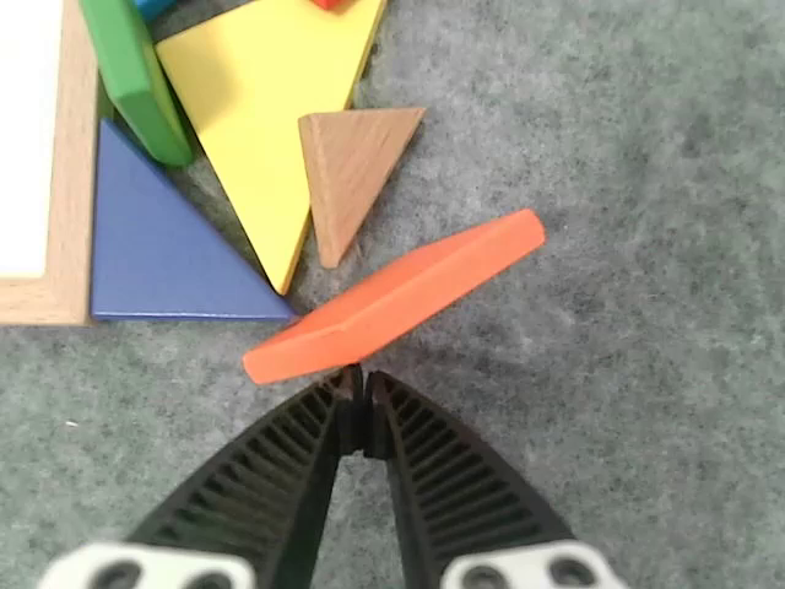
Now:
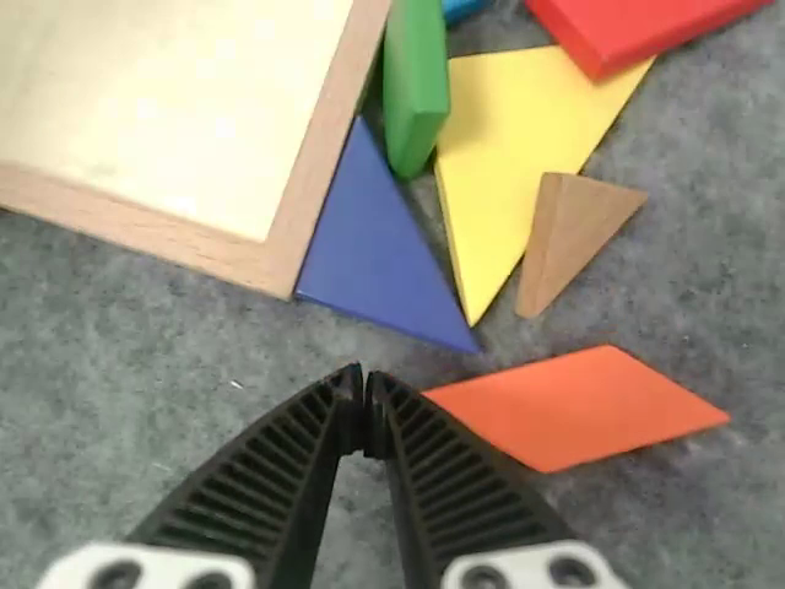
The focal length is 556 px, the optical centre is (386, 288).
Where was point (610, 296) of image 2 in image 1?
[421, 220]
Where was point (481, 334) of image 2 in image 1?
[299, 297]
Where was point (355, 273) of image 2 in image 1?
[146, 278]
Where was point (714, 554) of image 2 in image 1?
[585, 439]
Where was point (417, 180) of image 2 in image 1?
[193, 165]
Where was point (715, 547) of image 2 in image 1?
[585, 432]
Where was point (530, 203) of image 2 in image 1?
[309, 152]
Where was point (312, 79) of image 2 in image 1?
[46, 94]
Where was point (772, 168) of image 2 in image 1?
[546, 39]
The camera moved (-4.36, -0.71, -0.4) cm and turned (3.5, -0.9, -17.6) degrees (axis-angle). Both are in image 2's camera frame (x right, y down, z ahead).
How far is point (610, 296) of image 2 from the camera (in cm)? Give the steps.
Match in image 1: (421, 220)
Lens distortion: small
Corrected for the turn = (421, 220) rotated by (-3.5, 0.9, 17.6) degrees = (443, 269)
Disparity in x = 443 - 610 = -167 px
Pixels from centre = 443 - 386 = 57 px
Depth = (focal length × move right - pixels from centre × move ahead) / disparity = (556 × (-4.36) - 57 × (-0.4)) / (-167) = (-2424.16 - (-22.8)) / (-167) = -2401.36 / (-167) = 14.4 cm
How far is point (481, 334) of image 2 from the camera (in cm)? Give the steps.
Match in image 1: (299, 297)
Lens distortion: small
Corrected for the turn = (299, 297) rotated by (-3.5, 0.9, 17.6) degrees = (304, 305)
Disparity in x = 304 - 481 = -177 px
Pixels from centre = 304 - 386 = -82 px
Depth = (focal length × move right - pixels from centre × move ahead) / disparity = (556 × (-4.36) - (-82) × (-0.4)) / (-177) = (-2424.16 - 32.8) / (-177) = -2456.96 / (-177) = 13.9 cm
